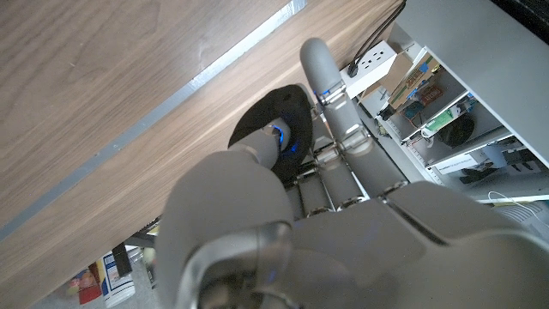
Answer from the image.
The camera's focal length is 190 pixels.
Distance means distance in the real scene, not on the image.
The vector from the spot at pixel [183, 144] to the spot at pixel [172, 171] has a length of 3 inches.
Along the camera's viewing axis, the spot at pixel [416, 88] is 56 inches out.
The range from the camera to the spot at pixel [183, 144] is 14 inches.
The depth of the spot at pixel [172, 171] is 16 inches.
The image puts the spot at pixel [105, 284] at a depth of 33 inches.
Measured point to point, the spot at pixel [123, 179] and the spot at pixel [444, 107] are 71 inches apart.
